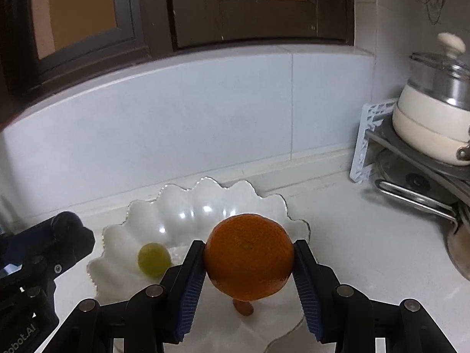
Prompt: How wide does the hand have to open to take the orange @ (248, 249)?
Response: 42 millimeters

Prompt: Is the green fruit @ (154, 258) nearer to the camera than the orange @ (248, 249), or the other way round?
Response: the orange

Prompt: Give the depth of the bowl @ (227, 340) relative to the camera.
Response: 222 millimeters

